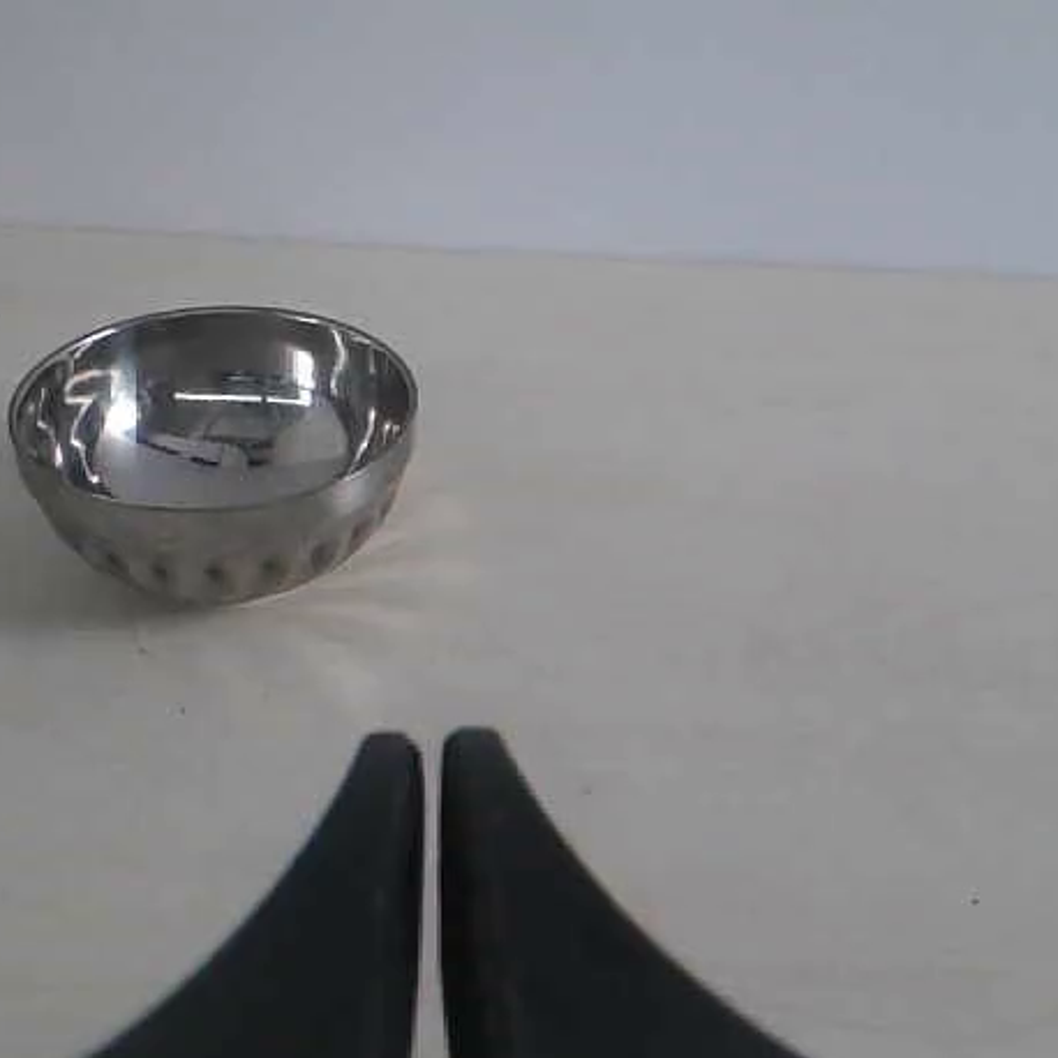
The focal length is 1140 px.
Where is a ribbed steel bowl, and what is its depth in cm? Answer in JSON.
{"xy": [211, 451], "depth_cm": 43.2}
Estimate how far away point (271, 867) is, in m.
0.309
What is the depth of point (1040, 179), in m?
0.640
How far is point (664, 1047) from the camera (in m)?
0.065
